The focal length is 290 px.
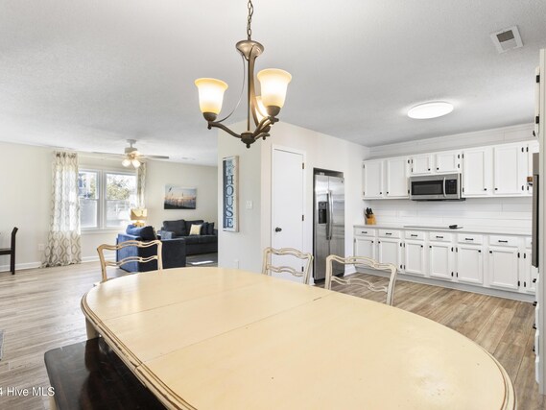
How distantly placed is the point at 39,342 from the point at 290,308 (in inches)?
106

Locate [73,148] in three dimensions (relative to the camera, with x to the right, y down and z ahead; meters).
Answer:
(-4.09, -1.16, 6.07)

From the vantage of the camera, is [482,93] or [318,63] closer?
[318,63]

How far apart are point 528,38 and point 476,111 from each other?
174 cm

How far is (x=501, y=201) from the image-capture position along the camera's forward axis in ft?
14.5

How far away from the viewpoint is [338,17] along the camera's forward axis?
6.18ft

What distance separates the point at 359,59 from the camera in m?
2.41

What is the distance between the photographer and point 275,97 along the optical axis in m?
1.56

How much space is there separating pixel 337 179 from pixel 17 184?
6.18m

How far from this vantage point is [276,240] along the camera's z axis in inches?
160

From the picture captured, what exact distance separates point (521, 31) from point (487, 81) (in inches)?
33.6

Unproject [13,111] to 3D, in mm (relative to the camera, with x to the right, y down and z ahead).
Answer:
(-3288, -1181, 3769)

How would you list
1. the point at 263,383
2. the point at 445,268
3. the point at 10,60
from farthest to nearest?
1. the point at 445,268
2. the point at 10,60
3. the point at 263,383

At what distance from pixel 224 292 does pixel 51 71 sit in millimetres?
2618

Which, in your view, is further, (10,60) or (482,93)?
(482,93)

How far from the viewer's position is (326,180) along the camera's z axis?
4.85 meters

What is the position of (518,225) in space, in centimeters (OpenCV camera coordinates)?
(360, 30, 429)

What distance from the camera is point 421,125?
14.1 feet

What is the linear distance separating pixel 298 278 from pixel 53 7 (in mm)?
4006

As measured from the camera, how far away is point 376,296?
402cm

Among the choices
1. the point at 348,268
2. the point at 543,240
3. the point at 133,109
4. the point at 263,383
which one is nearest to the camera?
the point at 263,383

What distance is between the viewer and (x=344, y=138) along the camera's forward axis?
5.18 meters

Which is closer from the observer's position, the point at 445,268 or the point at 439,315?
the point at 439,315
